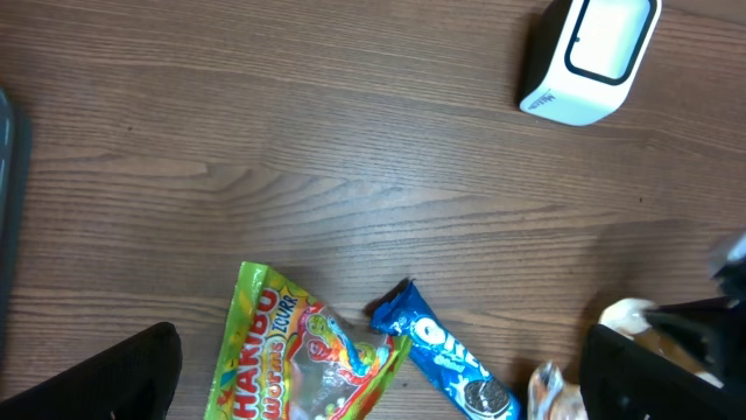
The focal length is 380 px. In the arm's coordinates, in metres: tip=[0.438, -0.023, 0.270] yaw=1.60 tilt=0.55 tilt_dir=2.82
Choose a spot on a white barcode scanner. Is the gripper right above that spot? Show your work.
White barcode scanner: at (591, 33)
Where the gripper would land: (314, 263)
Offset right in the picture ≈ 0.244 m
Offset up in the picture ≈ 0.213 m
Picture right, in the arm's axes = (cos(yaw), sin(yaw)) = (cos(1.60), sin(1.60)) = (-0.029, 1.000)
Picture up, in the arm's axes = (-sin(yaw), cos(yaw)) = (-1.000, -0.029)
Move = offset right × picture right + offset up × picture up = 0.244 × (-0.029, 1.000) + 0.213 × (-1.000, -0.029) = (-0.220, 0.238) m
Goal = tip + move = (0.438, -0.023) + (-0.220, 0.238) = (0.218, 0.215) m
Distance to move = √((-0.220)² + 0.238²) = 0.324 m
Lined up (within 0.02 m)? 0.324 ≥ 0.02, so no
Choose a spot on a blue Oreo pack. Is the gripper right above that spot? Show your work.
Blue Oreo pack: at (457, 373)
Where the gripper would land: (314, 263)
Offset right in the picture ≈ 0.131 m
Offset up in the picture ≈ -0.101 m
Picture right, in the arm's axes = (cos(yaw), sin(yaw)) = (cos(1.60), sin(1.60)) = (-0.029, 1.000)
Picture up, in the arm's axes = (-sin(yaw), cos(yaw)) = (-1.000, -0.029)
Move = offset right × picture right + offset up × picture up = 0.131 × (-0.029, 1.000) + (-0.101) × (-1.000, -0.029) = (0.097, 0.134) m
Goal = tip + move = (0.438, -0.023) + (0.097, 0.134) = (0.535, 0.111) m
Distance to move = √(0.097² + 0.134²) = 0.165 m
Lined up (within 0.02 m)? 0.165 ≥ 0.02, so no
